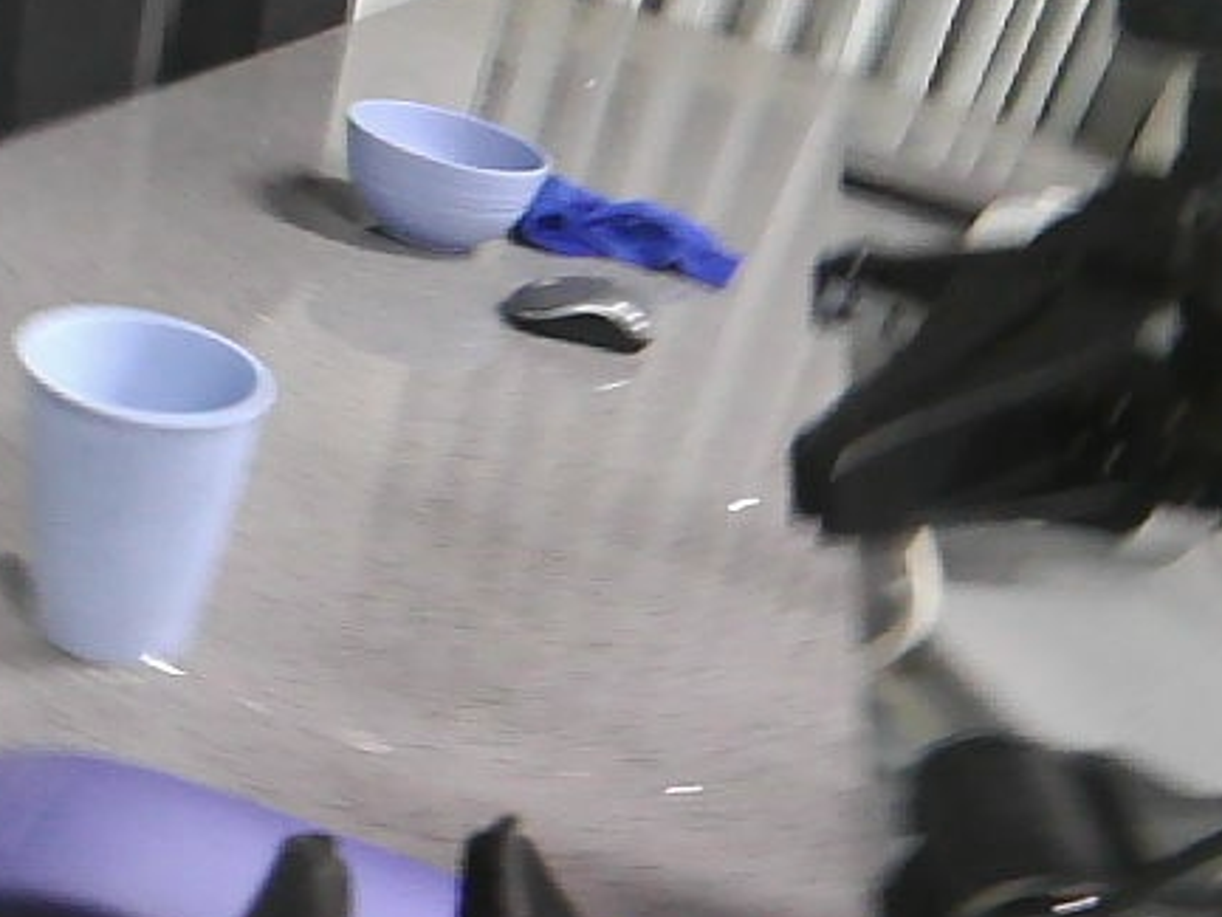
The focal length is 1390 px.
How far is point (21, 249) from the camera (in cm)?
80.6
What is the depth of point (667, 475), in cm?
76.9
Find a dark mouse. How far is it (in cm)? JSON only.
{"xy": [579, 311], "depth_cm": 90.3}
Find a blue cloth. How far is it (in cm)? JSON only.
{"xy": [630, 227], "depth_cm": 111.9}
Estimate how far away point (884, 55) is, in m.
2.62
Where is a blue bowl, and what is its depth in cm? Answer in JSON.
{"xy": [444, 170], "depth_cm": 94.7}
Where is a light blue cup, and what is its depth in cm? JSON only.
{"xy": [131, 481], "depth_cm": 46.0}
